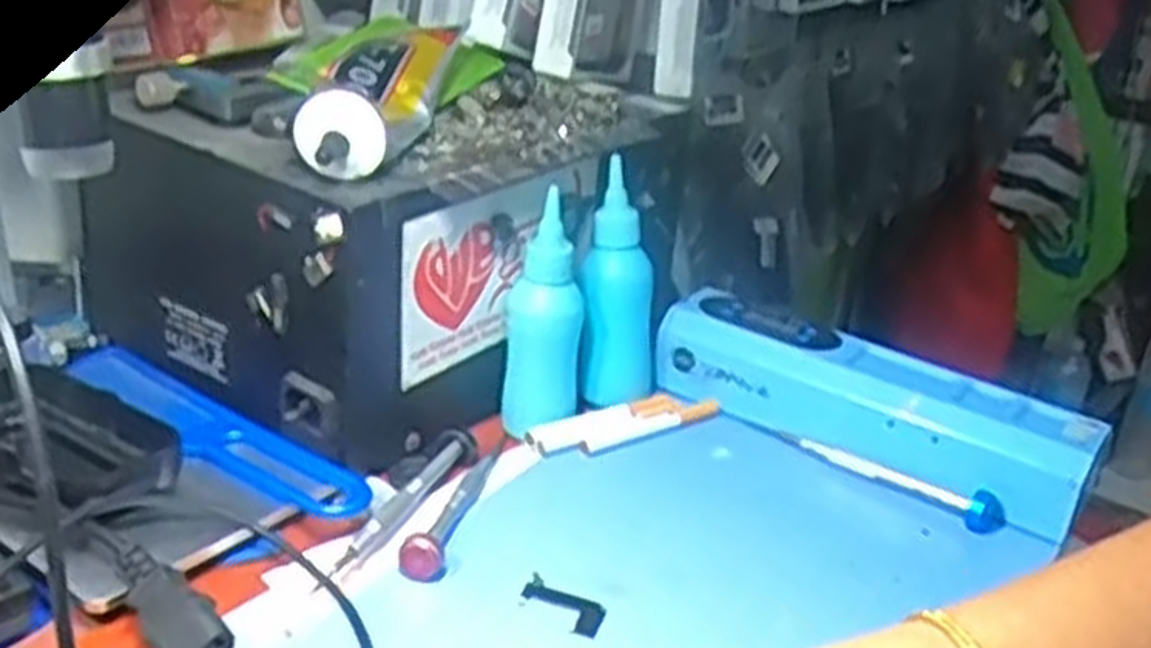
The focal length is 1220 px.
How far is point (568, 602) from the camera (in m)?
0.462
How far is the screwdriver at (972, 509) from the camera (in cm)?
55.5
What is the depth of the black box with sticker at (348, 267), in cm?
60.2
